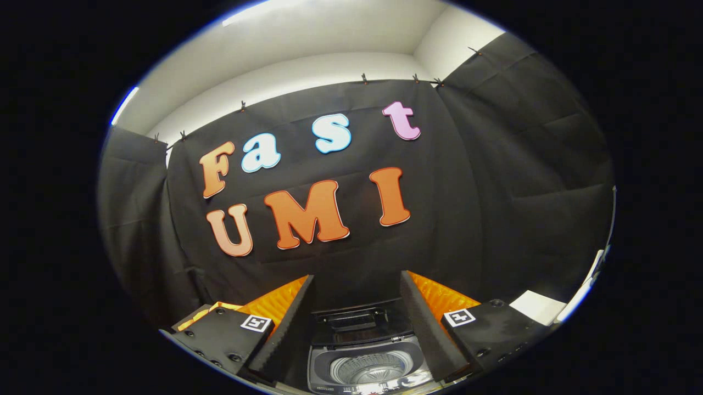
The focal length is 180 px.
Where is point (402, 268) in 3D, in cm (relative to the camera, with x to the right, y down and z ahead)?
(25.8, 43.2, 89.4)

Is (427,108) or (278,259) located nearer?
(278,259)

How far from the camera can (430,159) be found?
938mm

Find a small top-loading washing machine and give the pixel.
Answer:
(365, 356)

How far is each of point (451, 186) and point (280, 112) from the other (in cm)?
114.9

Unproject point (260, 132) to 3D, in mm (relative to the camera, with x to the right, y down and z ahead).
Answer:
(-562, -461, 852)

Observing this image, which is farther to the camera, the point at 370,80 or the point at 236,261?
the point at 370,80

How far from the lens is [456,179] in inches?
36.90

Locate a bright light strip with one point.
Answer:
(258, 12)

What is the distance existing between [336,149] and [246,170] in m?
0.523

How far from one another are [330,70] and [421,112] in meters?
0.771

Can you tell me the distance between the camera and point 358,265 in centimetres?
87.3

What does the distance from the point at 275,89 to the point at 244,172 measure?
28.56 inches

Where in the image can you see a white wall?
[307, 68]

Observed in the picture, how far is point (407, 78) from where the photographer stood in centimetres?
102.5

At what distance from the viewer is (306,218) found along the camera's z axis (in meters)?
0.855

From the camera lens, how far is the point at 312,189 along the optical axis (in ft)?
2.828

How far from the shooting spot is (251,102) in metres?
0.868

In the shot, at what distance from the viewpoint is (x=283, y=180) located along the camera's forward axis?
0.851 meters
